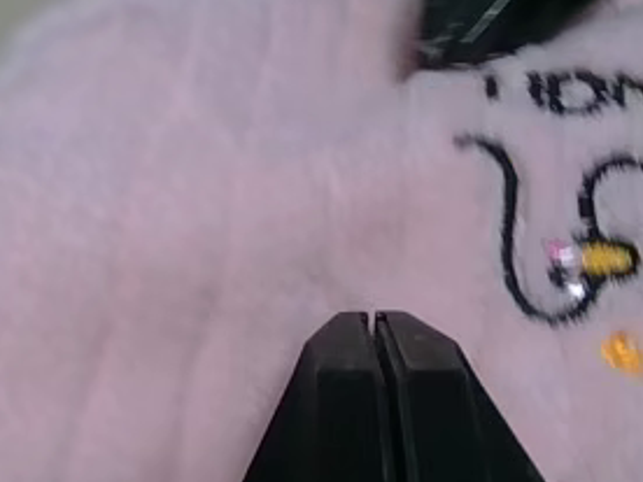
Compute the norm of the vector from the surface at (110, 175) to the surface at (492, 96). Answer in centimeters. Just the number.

6.0

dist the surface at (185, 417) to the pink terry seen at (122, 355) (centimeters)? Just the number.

1.1

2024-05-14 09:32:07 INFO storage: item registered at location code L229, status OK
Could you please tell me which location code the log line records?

The log line records location code L229.

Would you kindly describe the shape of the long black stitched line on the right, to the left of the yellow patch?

A curved hook, like a J

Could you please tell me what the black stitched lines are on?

On the pink fabric

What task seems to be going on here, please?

The gripper seems to be handling or about to handle a soft pink cloth.

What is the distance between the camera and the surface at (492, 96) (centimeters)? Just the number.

14.4

